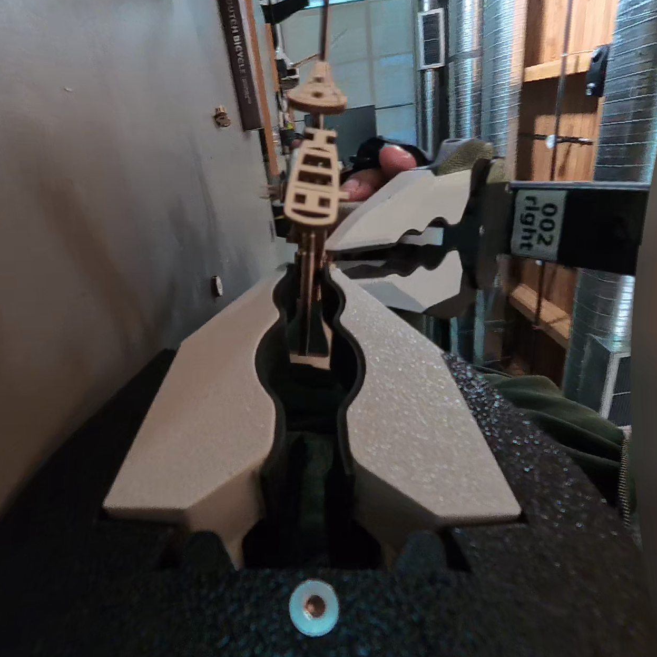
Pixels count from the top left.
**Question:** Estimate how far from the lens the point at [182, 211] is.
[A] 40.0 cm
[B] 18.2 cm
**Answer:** [B] 18.2 cm

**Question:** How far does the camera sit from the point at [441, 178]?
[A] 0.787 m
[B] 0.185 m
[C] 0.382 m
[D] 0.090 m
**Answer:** [B] 0.185 m

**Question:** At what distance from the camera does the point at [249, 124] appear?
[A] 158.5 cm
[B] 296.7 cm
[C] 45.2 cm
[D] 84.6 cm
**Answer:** [C] 45.2 cm

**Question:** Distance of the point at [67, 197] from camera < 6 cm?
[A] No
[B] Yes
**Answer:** [A] No

